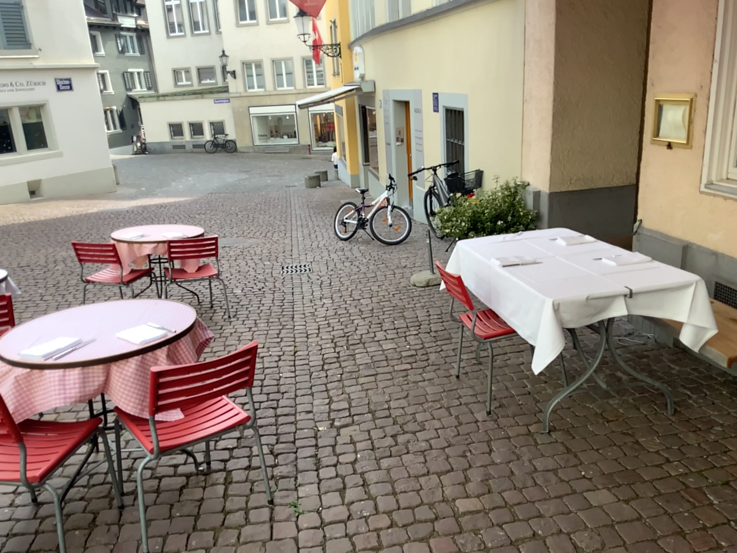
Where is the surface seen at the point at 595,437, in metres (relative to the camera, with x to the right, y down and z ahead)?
(1.11, 0.76, 2.88)

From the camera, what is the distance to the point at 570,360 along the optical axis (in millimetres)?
3424

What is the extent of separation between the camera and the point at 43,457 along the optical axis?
7.73ft

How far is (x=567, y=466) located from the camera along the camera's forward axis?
267cm

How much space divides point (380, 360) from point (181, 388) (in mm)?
1971

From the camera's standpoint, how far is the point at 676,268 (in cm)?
357

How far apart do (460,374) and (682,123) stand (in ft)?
6.64

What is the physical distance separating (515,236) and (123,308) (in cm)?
240

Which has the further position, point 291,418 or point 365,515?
point 291,418

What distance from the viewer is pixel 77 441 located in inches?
95.3

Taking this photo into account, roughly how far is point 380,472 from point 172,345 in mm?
1087

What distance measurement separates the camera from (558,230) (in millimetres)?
3994

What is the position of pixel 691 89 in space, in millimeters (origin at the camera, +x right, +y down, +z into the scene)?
(1925, -1097, 3570)

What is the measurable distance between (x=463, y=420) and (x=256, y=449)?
1.08 m

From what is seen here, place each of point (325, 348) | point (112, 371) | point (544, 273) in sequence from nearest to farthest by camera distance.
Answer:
point (112, 371), point (544, 273), point (325, 348)

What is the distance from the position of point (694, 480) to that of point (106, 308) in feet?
8.94

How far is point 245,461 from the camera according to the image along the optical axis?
2996mm

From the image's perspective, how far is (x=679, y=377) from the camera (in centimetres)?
342

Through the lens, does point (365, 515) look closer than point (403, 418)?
Yes

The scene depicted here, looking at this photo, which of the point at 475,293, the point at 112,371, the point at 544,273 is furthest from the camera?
the point at 475,293

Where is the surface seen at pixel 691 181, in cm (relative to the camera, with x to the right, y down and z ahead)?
(197, -57, 365)

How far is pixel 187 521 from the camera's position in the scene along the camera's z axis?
2.49 m

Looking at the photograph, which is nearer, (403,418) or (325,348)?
(403,418)
